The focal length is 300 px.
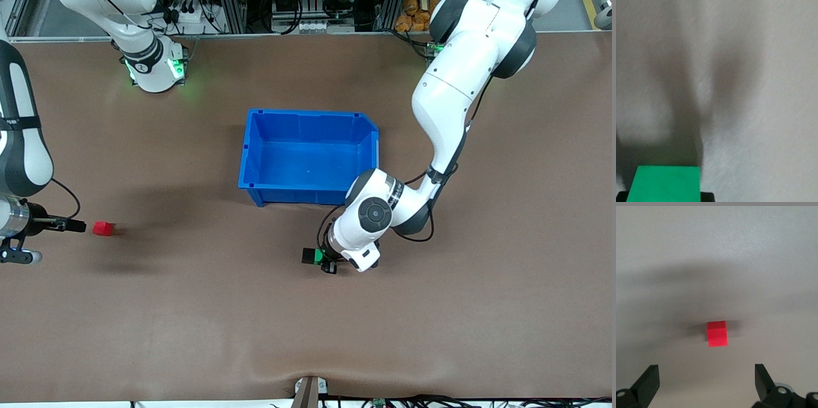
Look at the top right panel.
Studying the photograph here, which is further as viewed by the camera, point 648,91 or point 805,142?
point 805,142

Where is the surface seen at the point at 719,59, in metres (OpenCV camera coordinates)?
(0.001, -0.020, 0.143)

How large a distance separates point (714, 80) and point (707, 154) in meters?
0.043

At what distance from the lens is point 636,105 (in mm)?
147

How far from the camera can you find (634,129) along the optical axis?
0.153 m

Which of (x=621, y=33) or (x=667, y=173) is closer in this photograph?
(x=621, y=33)

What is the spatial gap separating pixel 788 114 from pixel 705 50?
0.056 metres

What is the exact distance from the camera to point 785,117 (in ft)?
0.527

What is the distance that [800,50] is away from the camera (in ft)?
0.479

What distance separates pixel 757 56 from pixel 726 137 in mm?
46

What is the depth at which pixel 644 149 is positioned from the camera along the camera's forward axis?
0.519ft

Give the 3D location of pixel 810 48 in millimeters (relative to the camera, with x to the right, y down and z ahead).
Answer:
(43, -24, 146)

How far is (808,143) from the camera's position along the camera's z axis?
16.9 centimetres

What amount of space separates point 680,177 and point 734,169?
0.113 ft

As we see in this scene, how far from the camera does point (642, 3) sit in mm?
127

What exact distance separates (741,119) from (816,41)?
5.2cm

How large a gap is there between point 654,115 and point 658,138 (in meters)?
0.014

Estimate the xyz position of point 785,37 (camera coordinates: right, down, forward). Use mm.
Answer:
(31, -29, 142)

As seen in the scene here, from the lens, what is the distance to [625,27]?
130 mm

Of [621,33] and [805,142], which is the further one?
[805,142]

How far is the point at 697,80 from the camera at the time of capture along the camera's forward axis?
0.478 feet
